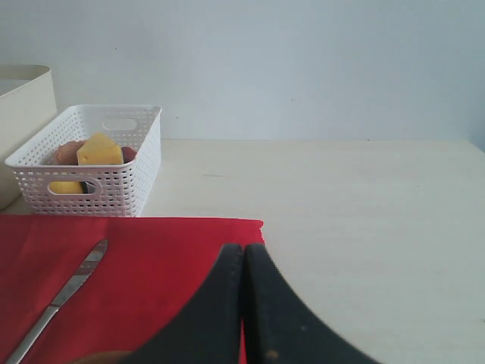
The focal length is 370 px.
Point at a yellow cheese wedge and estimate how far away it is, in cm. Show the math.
Position in the image: (100, 151)
Endpoints: (79, 149), (120, 149)
Apparent size = 120 - 79 = 41 px
True size ≈ 4.9 cm
Depth = focal length × true size / apparent size = 370 × 4.9 / 41 = 44.2 cm
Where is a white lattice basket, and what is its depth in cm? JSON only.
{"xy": [120, 193], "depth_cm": 44.2}
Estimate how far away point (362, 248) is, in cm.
43.9
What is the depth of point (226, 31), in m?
0.608
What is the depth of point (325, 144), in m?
0.695
